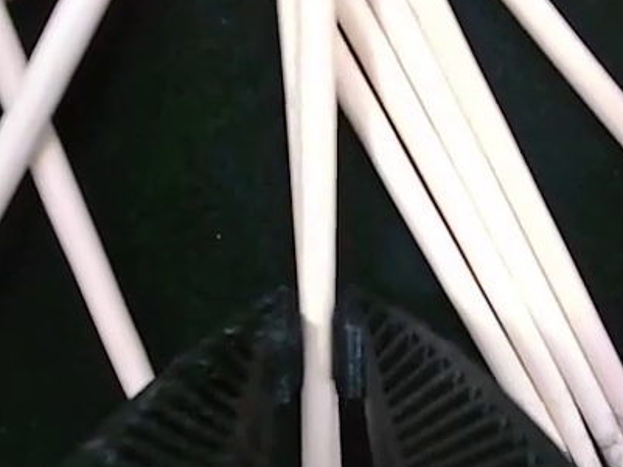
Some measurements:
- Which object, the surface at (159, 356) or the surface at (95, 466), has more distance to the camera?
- The surface at (159, 356).
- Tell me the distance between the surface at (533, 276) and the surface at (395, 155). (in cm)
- Approx. 3.4 centimeters.
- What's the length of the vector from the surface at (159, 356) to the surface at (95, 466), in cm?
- Approx. 4.4 centimeters.
